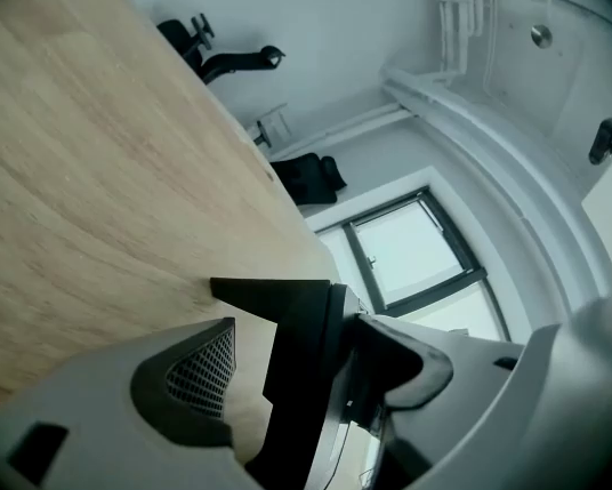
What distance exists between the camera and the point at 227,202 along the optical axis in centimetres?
18.9

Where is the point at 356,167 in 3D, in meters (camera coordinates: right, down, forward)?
(0.513, -0.766, 1.593)

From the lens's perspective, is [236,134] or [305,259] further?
[305,259]

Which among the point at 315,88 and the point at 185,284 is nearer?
the point at 185,284

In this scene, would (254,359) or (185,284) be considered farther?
(254,359)

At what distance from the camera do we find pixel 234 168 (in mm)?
232

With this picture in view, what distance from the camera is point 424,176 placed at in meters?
1.388

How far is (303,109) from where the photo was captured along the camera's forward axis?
160.2 cm

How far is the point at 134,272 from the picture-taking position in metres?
0.073

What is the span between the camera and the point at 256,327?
0.164m

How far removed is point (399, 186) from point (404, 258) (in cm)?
65.7

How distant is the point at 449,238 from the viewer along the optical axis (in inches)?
50.57

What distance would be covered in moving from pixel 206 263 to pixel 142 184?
79 mm

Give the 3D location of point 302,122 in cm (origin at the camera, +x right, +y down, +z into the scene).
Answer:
(-3.0, -142.5, 174.2)

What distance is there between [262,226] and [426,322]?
5.104ft

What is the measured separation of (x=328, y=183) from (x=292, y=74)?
1.198 metres

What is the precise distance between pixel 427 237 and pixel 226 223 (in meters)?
1.711

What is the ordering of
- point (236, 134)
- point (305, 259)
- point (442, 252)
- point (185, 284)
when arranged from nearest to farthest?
point (185, 284) → point (236, 134) → point (305, 259) → point (442, 252)

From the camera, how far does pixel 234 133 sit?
0.904 ft

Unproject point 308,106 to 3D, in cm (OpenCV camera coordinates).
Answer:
(5.3, -153.4, 159.1)

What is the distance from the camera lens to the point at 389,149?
5.022ft

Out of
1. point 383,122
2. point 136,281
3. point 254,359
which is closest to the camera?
point 136,281

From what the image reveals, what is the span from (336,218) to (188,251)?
161.0 cm
